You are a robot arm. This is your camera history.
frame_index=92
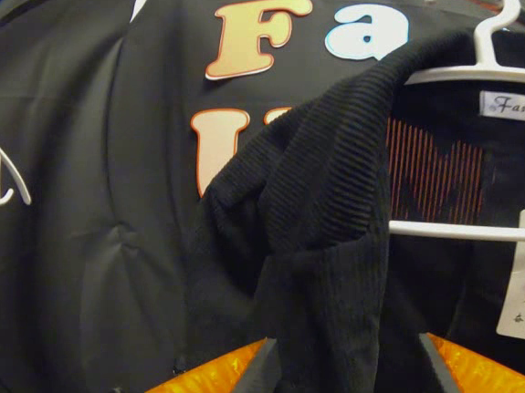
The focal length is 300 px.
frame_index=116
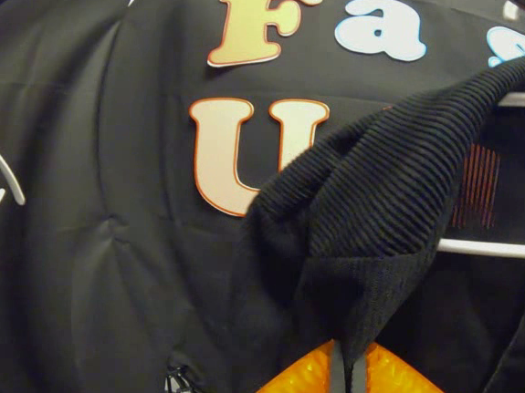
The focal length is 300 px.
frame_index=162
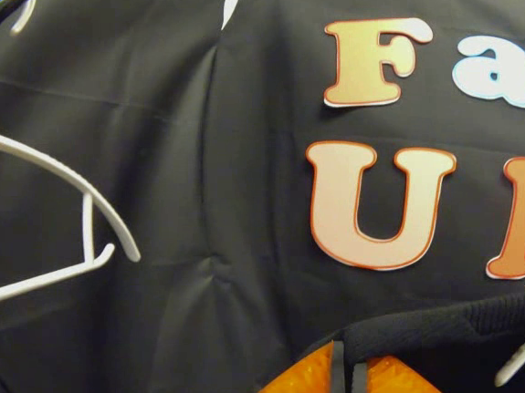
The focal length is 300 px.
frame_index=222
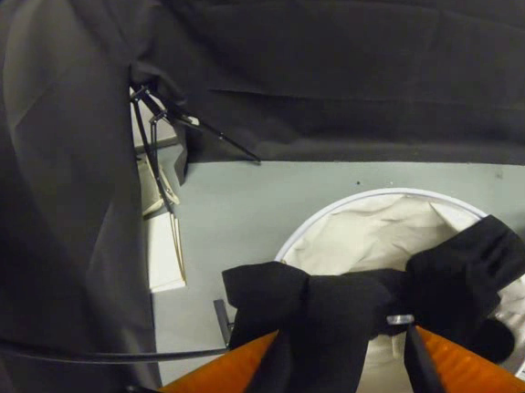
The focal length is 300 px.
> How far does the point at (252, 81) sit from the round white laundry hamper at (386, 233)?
58.6 cm
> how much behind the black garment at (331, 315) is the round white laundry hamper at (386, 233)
19.5 cm
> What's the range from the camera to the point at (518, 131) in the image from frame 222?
72.1 cm
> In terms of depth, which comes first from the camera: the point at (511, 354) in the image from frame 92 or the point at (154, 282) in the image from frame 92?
the point at (511, 354) in the image from frame 92
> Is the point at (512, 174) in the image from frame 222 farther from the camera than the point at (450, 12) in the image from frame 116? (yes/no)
yes
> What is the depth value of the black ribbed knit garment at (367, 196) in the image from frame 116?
12.5 cm
